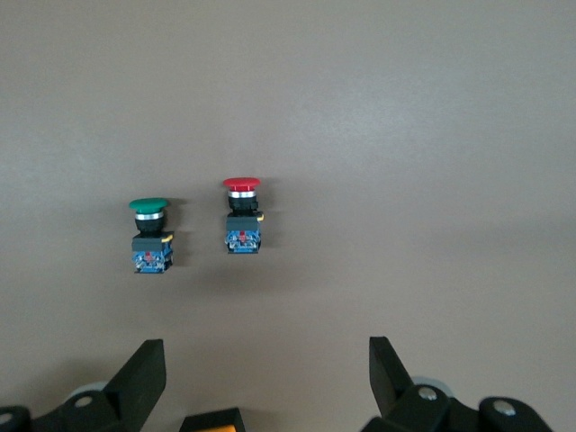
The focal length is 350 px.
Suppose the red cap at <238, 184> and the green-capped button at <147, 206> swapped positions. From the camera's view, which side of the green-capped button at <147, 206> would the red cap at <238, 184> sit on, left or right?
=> left
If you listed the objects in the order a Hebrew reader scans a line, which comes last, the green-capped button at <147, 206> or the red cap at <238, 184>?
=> the green-capped button
